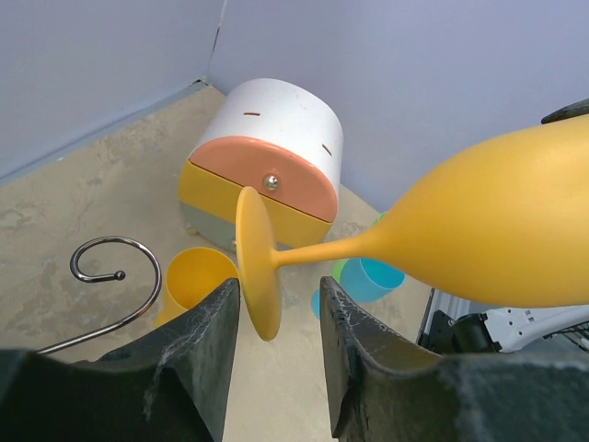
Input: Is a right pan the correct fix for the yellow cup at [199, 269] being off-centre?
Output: no
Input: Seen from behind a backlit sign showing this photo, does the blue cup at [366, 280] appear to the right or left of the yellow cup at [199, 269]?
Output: left
